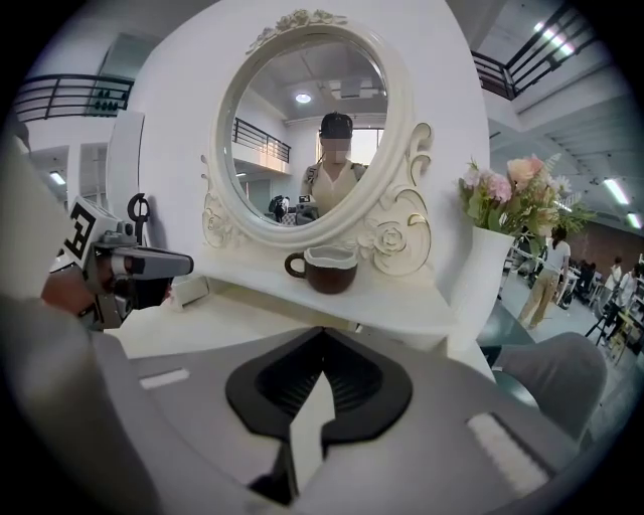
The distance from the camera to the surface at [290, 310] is 351 mm.
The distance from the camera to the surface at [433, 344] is 194 mm.
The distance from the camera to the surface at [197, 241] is 480 mm.
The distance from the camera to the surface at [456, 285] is 244 mm.
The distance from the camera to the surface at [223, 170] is 365 mm.
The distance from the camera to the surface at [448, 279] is 274 mm.
